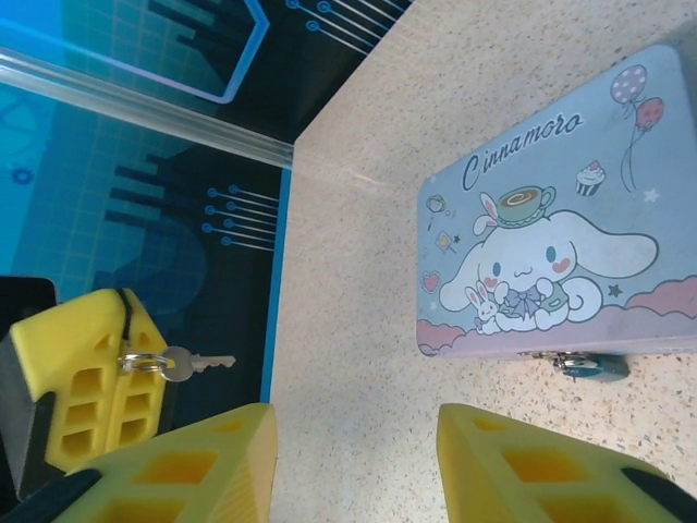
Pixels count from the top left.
Operator: If the next step is backing off from the tiny bluish padlock seen at (585, 364), which way, right or left in the camera image, should the gripper head?
Robot: left
Operator: From the camera's view, which side of the gripper, right or left, is the same side the tiny bluish padlock seen at (585, 364) is on?
Robot: right
Operator: If I push the cartoon tin seen at (545, 218) from its left side, will it move away from the centre or toward the centre of the photo?
Robot: away from the centre
